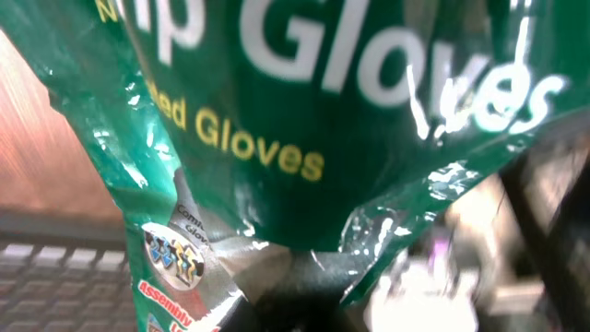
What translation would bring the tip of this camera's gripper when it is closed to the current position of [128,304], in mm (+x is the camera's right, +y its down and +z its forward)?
(-221, 154, 305)

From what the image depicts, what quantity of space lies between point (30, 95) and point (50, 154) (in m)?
0.090

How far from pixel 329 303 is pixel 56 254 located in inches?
18.48

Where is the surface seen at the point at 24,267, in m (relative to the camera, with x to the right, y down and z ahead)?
(-0.336, 0.129, 0.372)

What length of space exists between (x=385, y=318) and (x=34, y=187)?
0.460m

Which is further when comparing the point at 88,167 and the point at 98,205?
the point at 98,205

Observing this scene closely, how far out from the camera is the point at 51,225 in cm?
41.2

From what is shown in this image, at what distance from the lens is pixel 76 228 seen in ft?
1.393

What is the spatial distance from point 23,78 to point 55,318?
311mm

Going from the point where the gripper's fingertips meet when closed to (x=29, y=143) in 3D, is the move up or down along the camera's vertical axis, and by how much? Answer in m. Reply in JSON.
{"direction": "up", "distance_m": 0.054}

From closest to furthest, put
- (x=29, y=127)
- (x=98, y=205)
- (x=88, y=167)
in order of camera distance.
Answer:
1. (x=29, y=127)
2. (x=88, y=167)
3. (x=98, y=205)

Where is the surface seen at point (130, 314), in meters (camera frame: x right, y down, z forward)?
(-0.215, 0.200, 0.394)

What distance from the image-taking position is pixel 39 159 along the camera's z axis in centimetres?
28.8

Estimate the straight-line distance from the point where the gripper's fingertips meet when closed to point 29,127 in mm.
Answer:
272

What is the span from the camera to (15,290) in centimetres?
35.8

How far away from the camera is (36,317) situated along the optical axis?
0.352 metres

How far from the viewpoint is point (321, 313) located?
0.062m

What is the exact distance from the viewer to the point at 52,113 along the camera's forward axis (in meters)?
0.229

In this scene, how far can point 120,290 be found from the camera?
404 mm

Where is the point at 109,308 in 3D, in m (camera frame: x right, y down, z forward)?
(-0.240, 0.188, 0.388)

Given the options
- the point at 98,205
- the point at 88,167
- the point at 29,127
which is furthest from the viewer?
the point at 98,205

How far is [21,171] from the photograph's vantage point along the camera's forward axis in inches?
12.10

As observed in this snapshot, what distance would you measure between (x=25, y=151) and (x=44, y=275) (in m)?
0.195

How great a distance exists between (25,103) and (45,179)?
14.1 centimetres

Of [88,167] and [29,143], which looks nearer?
[29,143]
